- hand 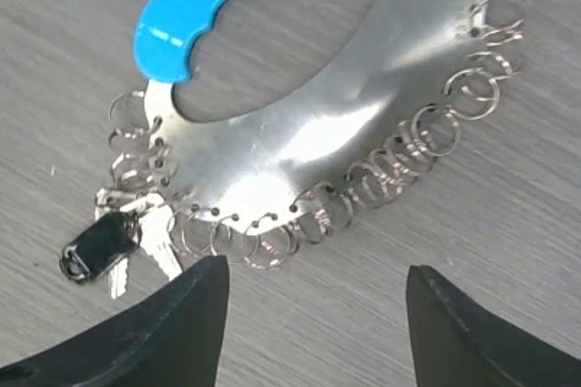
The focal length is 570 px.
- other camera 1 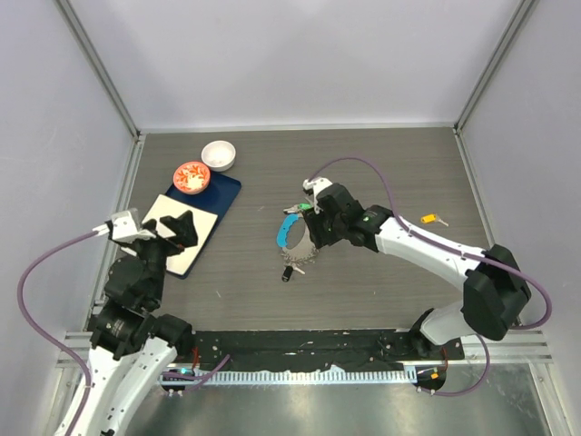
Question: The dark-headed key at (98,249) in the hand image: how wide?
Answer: A gripper closing on the dark-headed key at (98,249) in the hand image needs an opening of about 21 millimetres.

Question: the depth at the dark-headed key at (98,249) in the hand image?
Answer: Judging by eye, the dark-headed key at (98,249) in the hand image is 263 millimetres from the camera.

